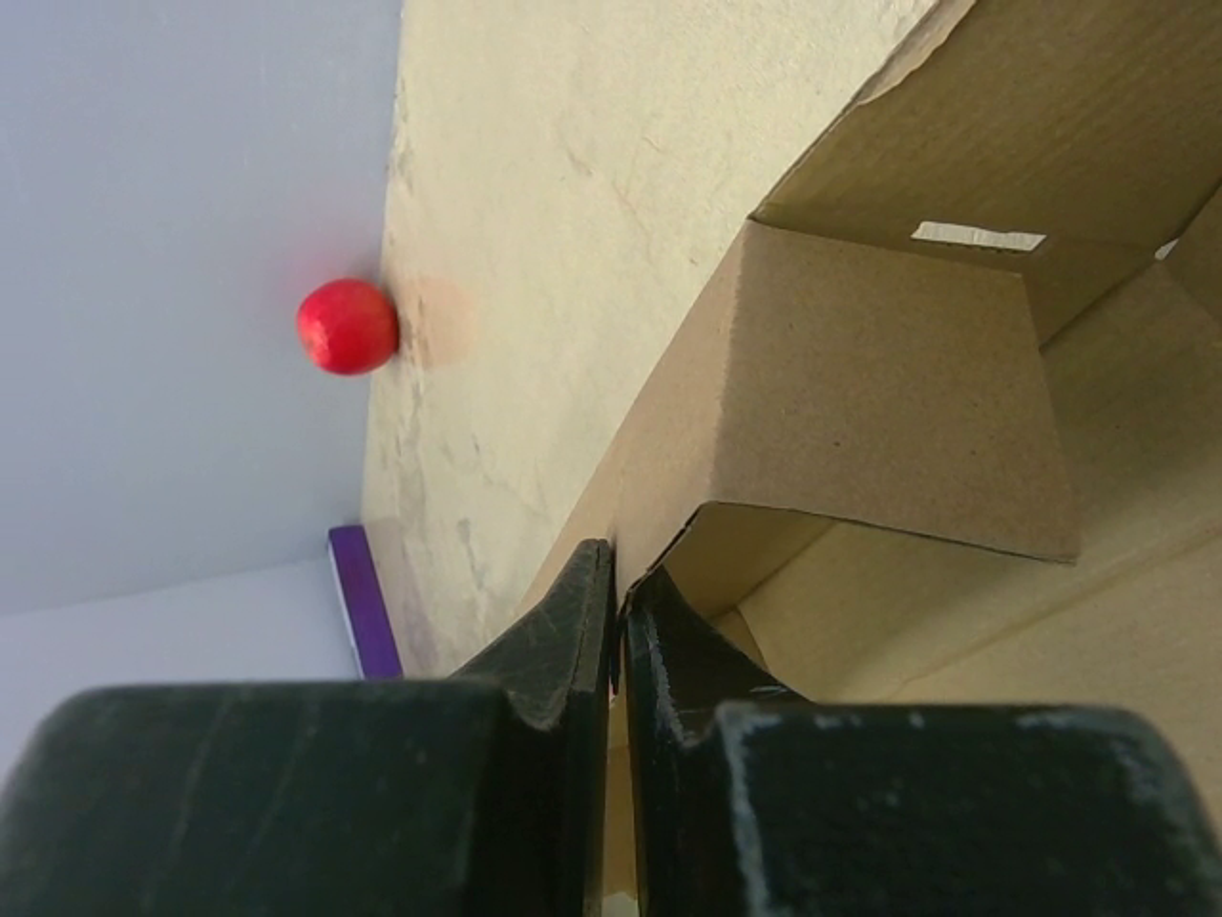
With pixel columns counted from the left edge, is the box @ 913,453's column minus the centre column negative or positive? positive
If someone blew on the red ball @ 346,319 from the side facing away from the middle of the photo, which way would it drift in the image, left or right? right
